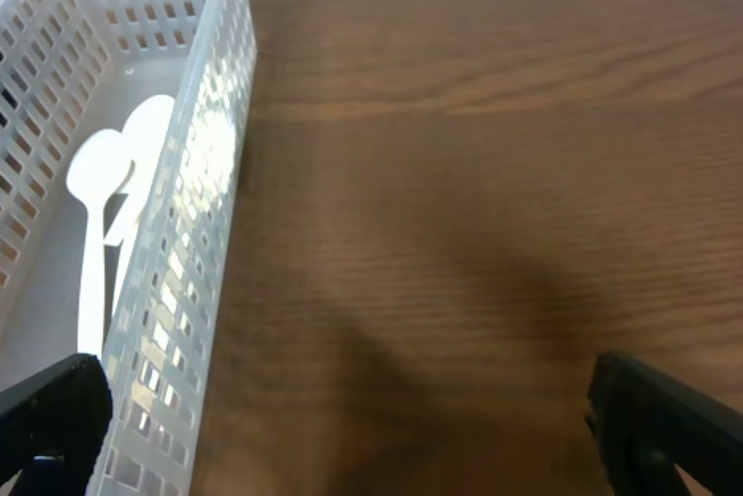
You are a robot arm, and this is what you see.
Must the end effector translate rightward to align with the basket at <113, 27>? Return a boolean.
false
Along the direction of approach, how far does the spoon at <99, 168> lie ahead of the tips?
203 millimeters
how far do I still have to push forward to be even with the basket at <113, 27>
293 millimeters
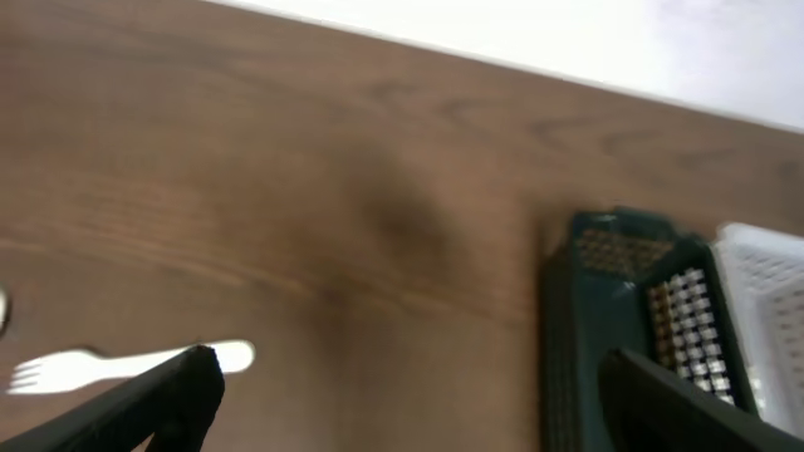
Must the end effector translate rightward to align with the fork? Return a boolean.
false
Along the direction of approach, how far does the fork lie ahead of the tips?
143 millimeters
